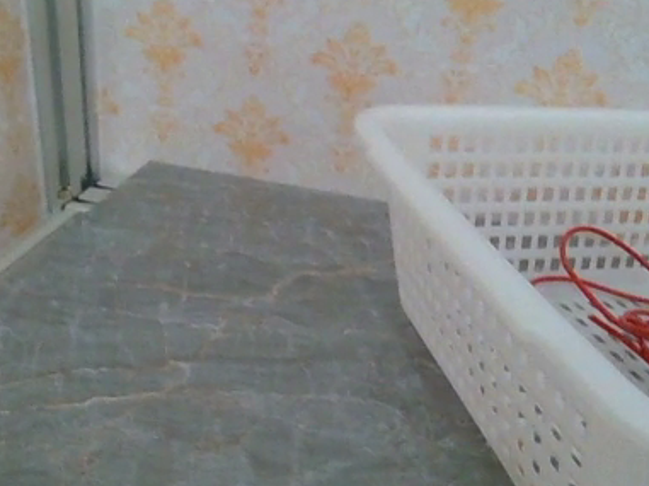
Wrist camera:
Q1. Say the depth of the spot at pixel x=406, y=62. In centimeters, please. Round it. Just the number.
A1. 47

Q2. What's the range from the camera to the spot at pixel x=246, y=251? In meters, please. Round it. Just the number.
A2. 0.42

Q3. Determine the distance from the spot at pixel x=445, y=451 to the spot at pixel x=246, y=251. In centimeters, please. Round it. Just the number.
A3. 19

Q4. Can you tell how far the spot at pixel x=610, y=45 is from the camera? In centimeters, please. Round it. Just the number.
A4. 45

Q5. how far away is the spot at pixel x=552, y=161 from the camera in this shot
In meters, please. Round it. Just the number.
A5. 0.39

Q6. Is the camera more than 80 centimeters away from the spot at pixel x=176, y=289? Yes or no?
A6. no

